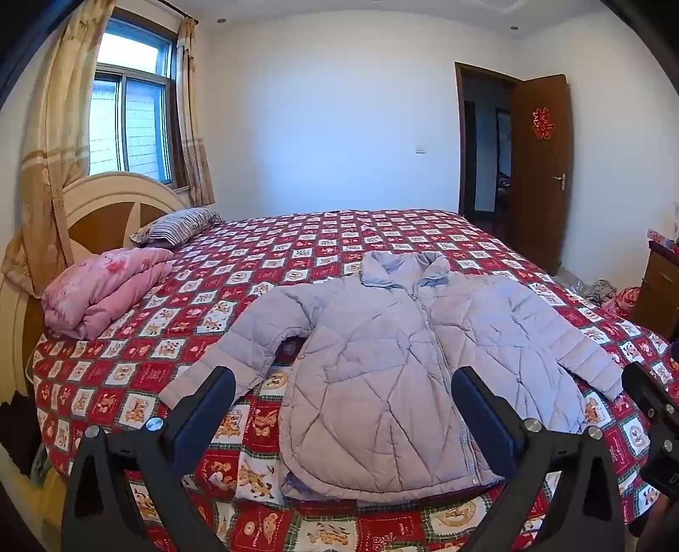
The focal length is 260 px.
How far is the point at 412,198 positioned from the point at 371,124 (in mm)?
832

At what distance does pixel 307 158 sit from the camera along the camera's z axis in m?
2.176

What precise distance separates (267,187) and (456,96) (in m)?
2.105

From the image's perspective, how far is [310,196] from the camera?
2.348 meters

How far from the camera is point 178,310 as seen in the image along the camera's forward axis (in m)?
0.646

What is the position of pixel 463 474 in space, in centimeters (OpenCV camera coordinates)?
(15.2, 22.7, 24.4)

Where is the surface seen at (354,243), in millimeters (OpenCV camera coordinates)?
(52, -198, 1043)

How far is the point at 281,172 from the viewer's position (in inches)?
87.31

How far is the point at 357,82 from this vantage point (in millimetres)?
1821

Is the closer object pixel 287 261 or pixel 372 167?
pixel 287 261

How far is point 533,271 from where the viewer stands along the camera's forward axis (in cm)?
73.8

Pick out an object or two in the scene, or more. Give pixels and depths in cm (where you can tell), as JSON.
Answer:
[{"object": "folded pink blanket", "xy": [102, 293]}, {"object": "pale lilac quilted puffer jacket", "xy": [395, 365], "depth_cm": 39.5}, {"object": "striped pillow", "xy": [178, 225], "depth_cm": 122.2}]

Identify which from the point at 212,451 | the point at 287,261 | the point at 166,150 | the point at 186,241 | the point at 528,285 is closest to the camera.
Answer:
the point at 212,451

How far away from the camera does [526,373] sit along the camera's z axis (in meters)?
0.319

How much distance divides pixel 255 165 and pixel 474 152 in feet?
11.316

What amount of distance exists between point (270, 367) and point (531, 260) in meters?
2.902

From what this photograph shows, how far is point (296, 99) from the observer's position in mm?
1878

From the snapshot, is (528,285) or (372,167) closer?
(528,285)
